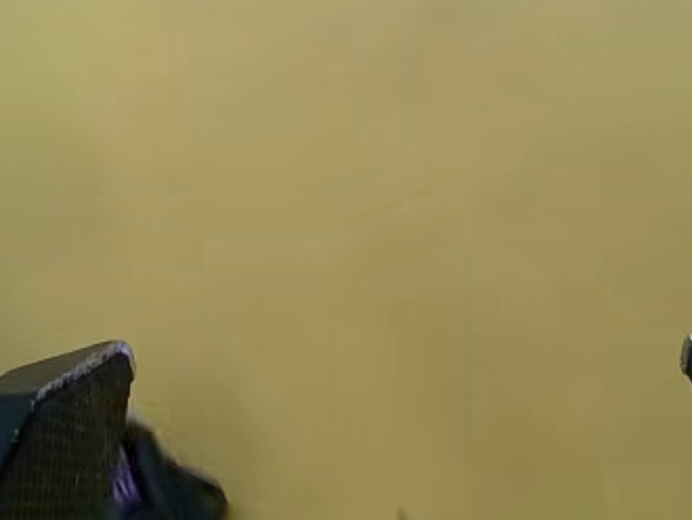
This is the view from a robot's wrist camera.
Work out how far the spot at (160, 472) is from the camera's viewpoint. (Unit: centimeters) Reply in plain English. Somewhere near 18.1 cm.
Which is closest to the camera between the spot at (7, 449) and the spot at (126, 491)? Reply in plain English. The spot at (7, 449) is closer to the camera.
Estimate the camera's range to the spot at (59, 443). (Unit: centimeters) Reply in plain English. About 7.7 cm from the camera.
